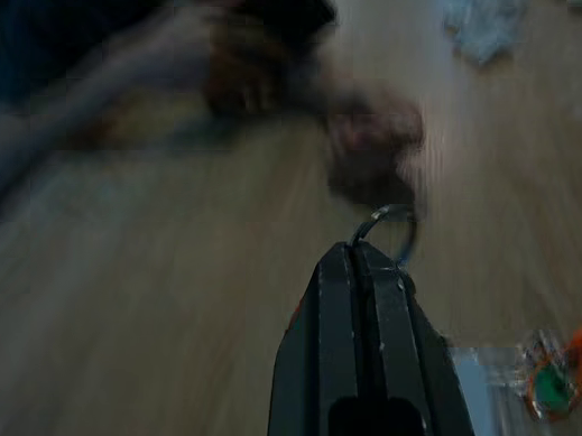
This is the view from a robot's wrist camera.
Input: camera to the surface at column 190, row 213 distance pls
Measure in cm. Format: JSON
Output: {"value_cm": 35.7}
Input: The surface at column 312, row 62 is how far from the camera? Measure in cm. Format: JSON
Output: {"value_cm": 40.7}
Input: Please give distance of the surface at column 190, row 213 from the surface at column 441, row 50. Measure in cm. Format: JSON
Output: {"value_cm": 31.6}
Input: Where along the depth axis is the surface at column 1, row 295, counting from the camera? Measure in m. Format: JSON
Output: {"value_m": 0.331}
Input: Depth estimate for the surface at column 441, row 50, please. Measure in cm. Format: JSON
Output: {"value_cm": 46.7}
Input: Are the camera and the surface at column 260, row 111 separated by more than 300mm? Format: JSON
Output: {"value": true}
